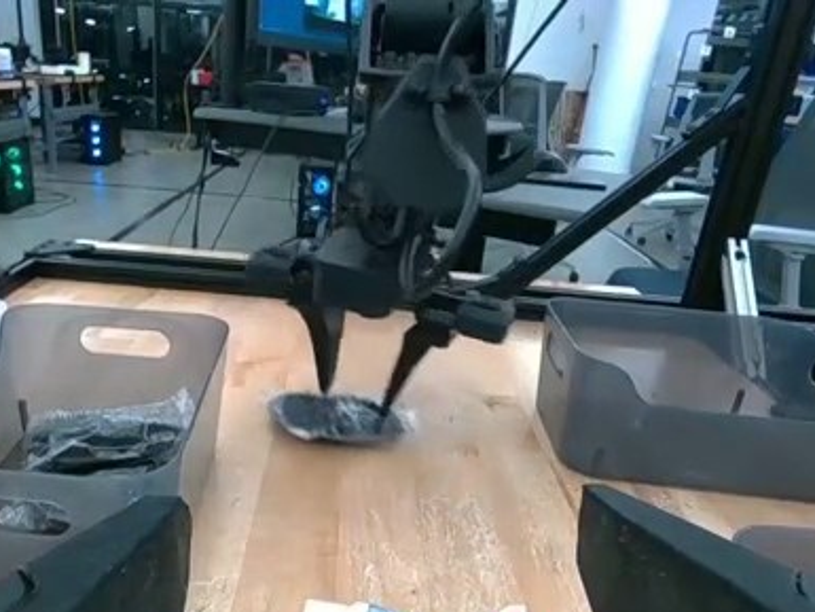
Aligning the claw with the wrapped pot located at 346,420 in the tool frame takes 7mm right and 132mm down.
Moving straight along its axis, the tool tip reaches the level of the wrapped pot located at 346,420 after 355mm.
